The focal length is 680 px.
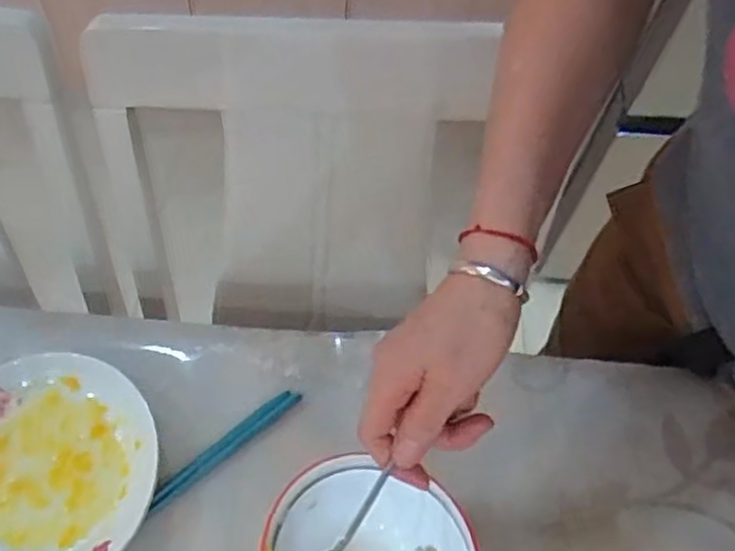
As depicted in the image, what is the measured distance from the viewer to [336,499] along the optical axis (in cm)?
45.2

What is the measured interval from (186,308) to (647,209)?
0.416 m

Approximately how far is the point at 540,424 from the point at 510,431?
0.024 m

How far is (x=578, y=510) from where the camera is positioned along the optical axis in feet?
1.665

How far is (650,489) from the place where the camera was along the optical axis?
52.1cm

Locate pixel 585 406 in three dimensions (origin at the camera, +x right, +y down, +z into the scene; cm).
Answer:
(15.7, 9.7, 54.5)

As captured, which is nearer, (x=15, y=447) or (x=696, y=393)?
(x=15, y=447)

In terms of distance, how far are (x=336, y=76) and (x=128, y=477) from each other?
1.074 ft

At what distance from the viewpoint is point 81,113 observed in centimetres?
51.7

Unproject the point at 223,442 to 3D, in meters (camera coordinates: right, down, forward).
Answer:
(-0.108, 0.124, 0.496)

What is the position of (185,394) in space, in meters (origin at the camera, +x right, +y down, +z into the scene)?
(-0.147, 0.096, 0.530)

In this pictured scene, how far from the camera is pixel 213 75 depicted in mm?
489

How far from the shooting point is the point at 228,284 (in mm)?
649

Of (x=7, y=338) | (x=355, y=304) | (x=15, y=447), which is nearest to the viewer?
(x=15, y=447)

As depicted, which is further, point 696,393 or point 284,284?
point 284,284

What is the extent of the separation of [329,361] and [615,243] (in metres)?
0.252

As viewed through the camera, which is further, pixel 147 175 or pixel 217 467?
pixel 147 175

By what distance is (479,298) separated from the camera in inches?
15.04

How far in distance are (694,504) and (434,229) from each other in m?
0.269

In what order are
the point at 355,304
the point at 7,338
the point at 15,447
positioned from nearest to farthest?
the point at 15,447 → the point at 7,338 → the point at 355,304

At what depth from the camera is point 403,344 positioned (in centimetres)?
39.1

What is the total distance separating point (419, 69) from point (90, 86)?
0.252 metres

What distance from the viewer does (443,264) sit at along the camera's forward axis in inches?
24.30
